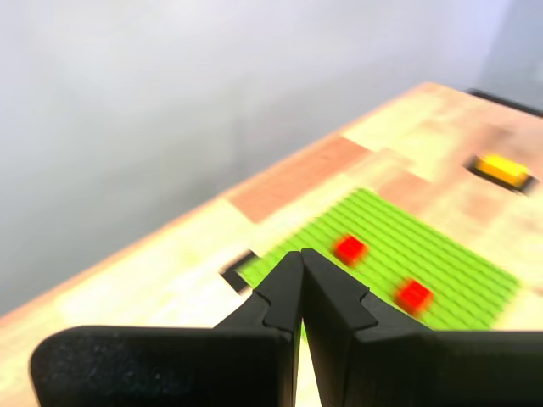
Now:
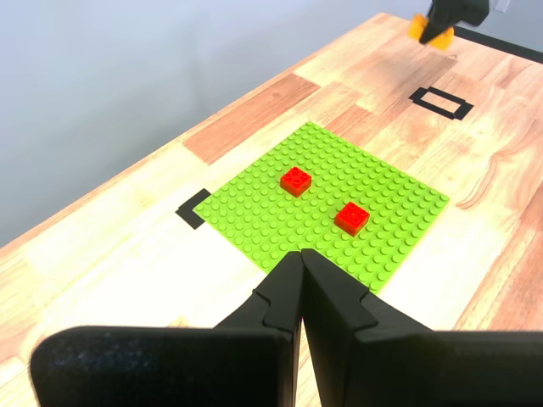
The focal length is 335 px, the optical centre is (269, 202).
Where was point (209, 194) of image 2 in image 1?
[255, 257]
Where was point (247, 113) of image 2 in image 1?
[296, 173]
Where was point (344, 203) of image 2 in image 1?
[402, 279]
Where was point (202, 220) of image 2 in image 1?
[248, 286]
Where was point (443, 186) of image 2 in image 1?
[514, 266]
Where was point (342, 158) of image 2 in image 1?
[398, 228]
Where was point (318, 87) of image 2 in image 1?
[369, 152]
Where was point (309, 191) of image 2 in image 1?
[363, 261]
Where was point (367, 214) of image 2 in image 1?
[430, 293]
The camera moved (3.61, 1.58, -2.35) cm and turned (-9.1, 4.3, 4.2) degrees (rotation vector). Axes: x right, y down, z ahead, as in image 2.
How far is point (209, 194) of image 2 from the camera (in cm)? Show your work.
Match in image 1: (255, 257)
Lens distortion: small
Corrected for the turn = (255, 257) rotated by (9.1, -4.3, -4.2) degrees = (232, 205)
Parallax in x = 232 - 209 = 23 px
Pixels from centre = 232 - 269 = -37 px
Depth = (focal length · move right - pixels from centre · move ahead) / parallax = (335 · 3.61 - (-37) · (-2.35)) / 23 = (1209.35 - 86.95) / 23 = 1122.4 / 23 = 48.8 cm
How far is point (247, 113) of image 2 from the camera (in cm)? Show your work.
Match in image 1: (296, 173)
Lens distortion: small
Corrected for the turn = (296, 173) rotated by (9.1, -4.3, -4.2) degrees = (267, 117)
Parallax in x = 267 - 247 = 20 px
Pixels from centre = 267 - 269 = -2 px
Depth = (focal length · move right - pixels from centre · move ahead) / parallax = (335 · 3.61 - (-2) · (-2.35)) / 20 = (1209.35 - 4.7) / 20 = 1204.65 / 20 = 60.2 cm
